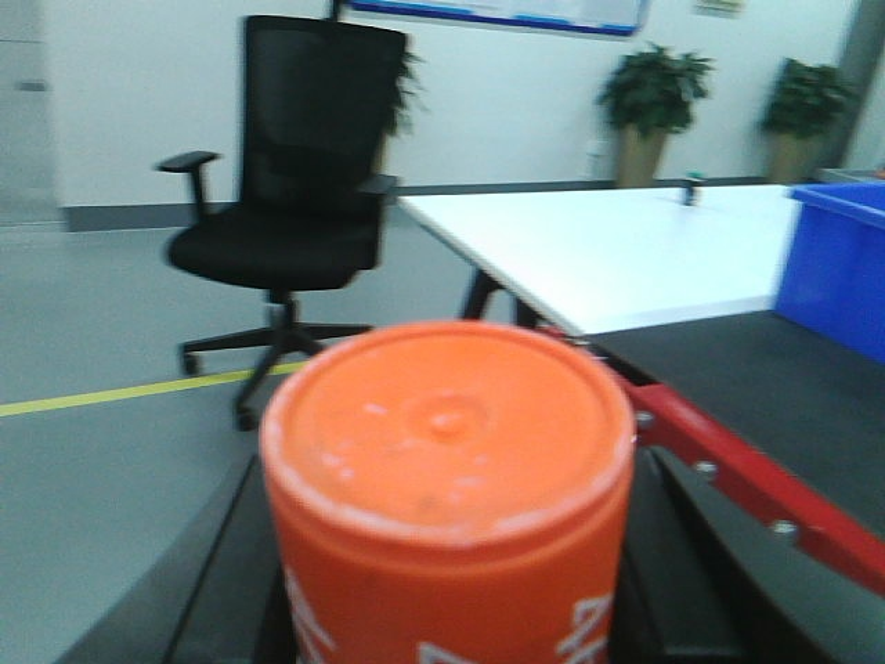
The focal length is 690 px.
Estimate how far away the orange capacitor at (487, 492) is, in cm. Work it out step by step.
Physical size ≈ 4.1 cm
Edges: (267, 492), (629, 492)
Apparent size = 629 − 267 = 362 px
Distance = focal length × physical size / apparent size = 690 × 4.1 / 362 = 7.8 cm
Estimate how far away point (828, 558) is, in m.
0.539
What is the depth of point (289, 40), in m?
1.934
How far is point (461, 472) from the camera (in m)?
0.077
